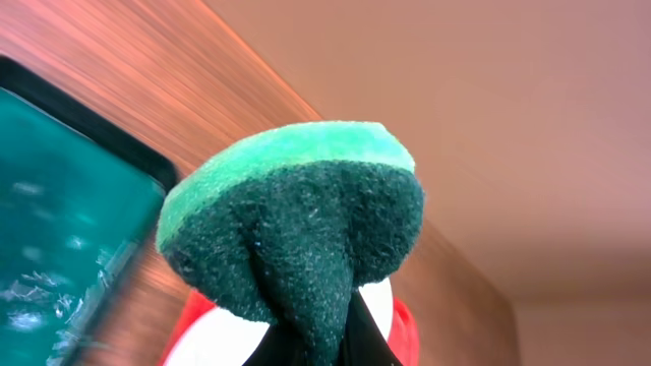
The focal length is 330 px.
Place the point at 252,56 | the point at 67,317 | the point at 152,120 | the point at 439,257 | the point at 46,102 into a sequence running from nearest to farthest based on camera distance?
the point at 67,317 → the point at 46,102 → the point at 152,120 → the point at 252,56 → the point at 439,257

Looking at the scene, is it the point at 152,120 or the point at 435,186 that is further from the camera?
the point at 435,186

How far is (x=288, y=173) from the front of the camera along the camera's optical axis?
0.063m

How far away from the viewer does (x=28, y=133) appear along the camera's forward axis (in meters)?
0.283

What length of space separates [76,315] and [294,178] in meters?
0.306

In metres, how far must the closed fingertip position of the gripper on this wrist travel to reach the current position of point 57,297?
0.280

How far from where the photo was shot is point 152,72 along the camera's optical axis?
38.8cm

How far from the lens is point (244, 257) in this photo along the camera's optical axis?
0.225 feet

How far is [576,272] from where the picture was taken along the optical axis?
0.814 m

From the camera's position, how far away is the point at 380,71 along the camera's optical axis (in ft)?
1.651

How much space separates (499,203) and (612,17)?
0.378 m

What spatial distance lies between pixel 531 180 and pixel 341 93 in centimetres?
38.7

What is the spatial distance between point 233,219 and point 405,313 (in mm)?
580

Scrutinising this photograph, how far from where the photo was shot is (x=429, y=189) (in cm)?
69.1

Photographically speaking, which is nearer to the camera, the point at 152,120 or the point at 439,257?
the point at 152,120

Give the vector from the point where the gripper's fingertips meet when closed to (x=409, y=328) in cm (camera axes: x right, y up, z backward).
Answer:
(14.8, -22.1, -48.3)

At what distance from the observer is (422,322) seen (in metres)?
0.631

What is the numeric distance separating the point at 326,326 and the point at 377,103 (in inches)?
20.40

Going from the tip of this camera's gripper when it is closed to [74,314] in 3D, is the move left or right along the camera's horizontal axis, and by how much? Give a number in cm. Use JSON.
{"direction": "left", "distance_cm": 20.5}

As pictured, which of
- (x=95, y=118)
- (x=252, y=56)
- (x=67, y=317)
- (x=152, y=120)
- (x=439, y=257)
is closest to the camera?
(x=67, y=317)

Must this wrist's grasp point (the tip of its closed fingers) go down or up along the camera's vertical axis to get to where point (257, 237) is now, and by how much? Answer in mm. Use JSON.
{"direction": "up", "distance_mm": 23}

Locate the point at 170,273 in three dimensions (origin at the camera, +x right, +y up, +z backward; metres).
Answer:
(-0.158, -0.092, -0.334)

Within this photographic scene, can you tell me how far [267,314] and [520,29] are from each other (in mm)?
479

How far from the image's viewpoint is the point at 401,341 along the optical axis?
56.2cm

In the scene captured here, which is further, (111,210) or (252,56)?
(252,56)

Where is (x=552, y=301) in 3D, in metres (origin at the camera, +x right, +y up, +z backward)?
(0.662, -0.343, -0.954)

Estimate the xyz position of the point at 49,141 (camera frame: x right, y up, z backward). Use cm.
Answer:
(-24.7, 3.8, -29.1)
